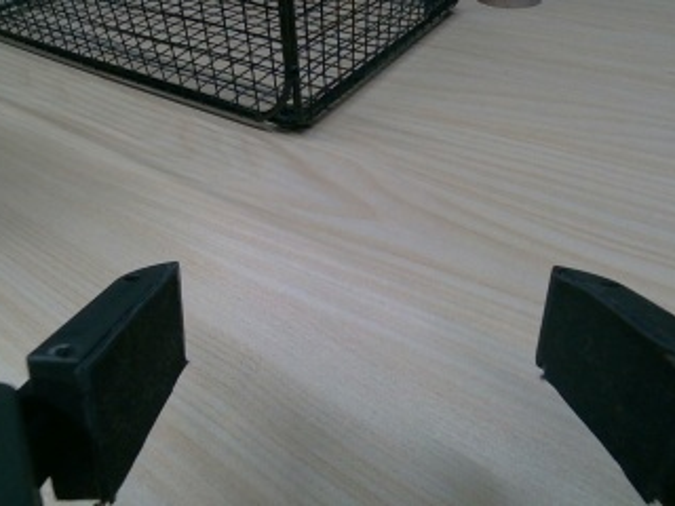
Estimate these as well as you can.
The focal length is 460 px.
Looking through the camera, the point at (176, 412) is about 12.8 centimetres away.
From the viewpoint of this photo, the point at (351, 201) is 19.0 centimetres away.
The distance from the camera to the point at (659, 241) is 17.0 centimetres.
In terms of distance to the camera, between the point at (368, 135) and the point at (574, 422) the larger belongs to the point at (368, 135).
